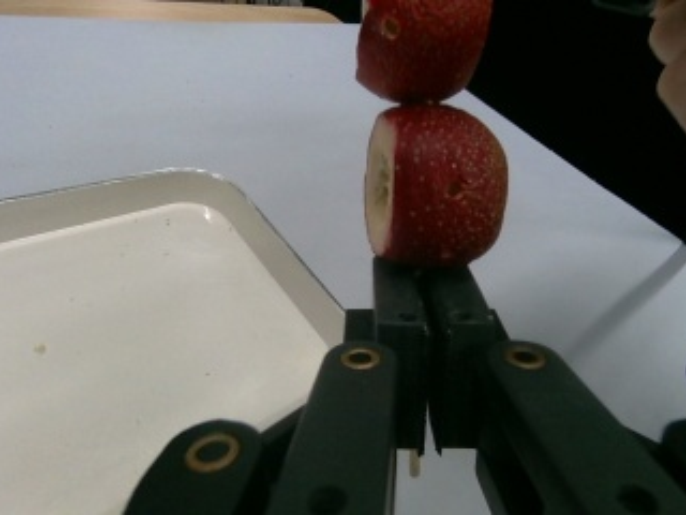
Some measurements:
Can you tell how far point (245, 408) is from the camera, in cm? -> About 18.4 cm
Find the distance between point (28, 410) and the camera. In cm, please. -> About 16.4 cm
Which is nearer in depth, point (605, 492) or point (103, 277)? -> Point (605, 492)
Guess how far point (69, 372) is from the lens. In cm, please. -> About 17.7 cm
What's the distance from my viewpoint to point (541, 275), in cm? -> About 30.2 cm
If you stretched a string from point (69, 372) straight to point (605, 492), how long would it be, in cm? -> About 18.4 cm
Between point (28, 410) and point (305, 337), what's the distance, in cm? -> About 10.6 cm
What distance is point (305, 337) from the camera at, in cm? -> About 21.5 cm
